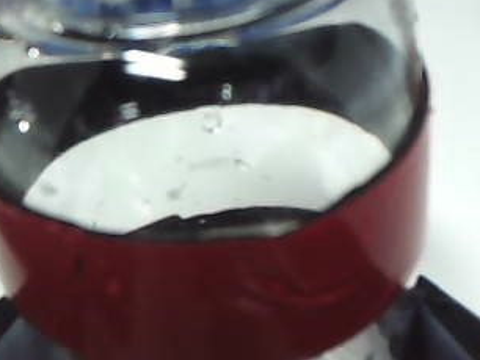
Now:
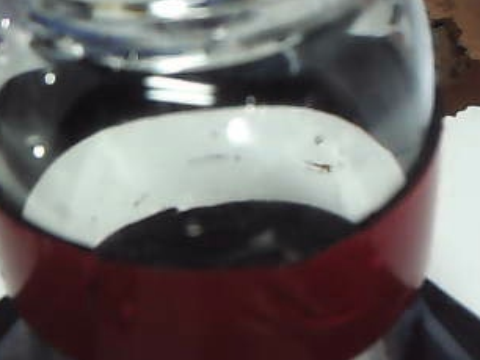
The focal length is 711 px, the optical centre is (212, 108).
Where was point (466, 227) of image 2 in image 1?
out of view
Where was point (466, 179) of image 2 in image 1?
out of view
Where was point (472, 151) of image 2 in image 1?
out of view
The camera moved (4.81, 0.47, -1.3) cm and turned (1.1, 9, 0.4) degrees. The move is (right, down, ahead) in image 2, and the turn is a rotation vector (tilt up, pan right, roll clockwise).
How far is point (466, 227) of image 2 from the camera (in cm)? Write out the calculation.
Same point in image 1: out of view, so can't triangulate
Depth by eye ≈ 20.5 cm
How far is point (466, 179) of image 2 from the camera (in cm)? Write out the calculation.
Same point in image 1: out of view, so can't triangulate
Depth by eye ≈ 22.1 cm
